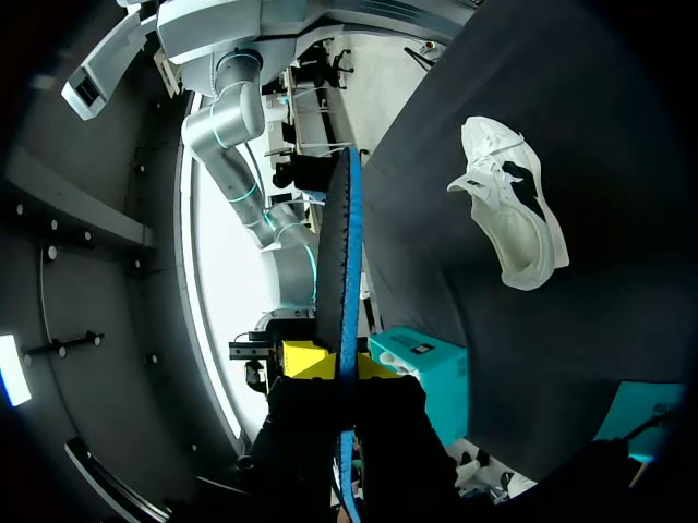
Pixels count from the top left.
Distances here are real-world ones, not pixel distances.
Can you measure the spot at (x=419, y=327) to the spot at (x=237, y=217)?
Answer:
Somewhere around 3.14 m.
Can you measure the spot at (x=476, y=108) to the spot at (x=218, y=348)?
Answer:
Somewhere around 3.63 m.
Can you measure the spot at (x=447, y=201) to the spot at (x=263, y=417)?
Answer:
Somewhere around 3.82 m.
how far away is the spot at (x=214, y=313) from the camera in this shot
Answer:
It's about 2.88 m away.
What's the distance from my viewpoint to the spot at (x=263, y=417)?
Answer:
Roughly 2.89 m from the viewpoint.
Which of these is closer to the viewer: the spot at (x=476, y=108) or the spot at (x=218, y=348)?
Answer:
That's the spot at (x=476, y=108).
